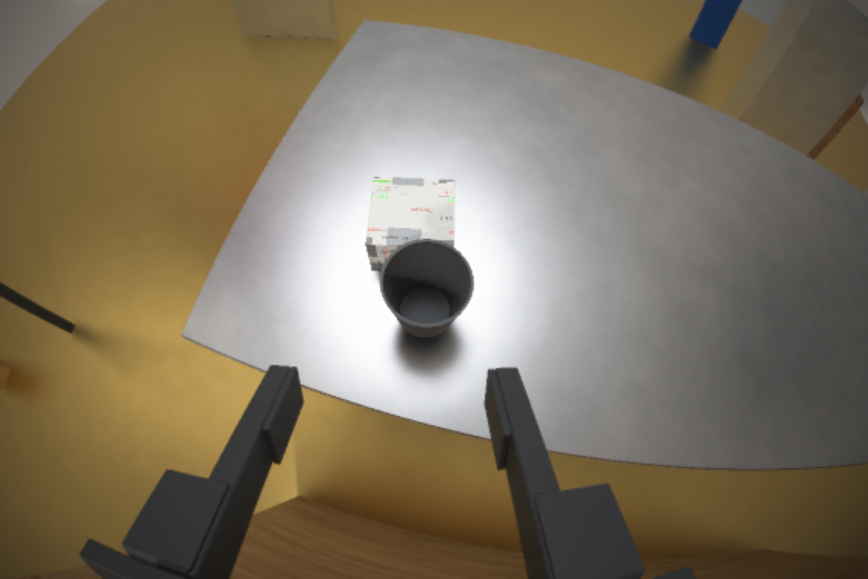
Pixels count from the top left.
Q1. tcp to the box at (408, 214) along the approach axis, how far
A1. ~0.278 meters

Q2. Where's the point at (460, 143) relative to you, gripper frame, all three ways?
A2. 0.064 meters right / 0.058 meters up / 0.432 meters forward

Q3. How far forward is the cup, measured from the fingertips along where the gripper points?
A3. ~0.280 meters

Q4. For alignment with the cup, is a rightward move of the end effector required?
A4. yes

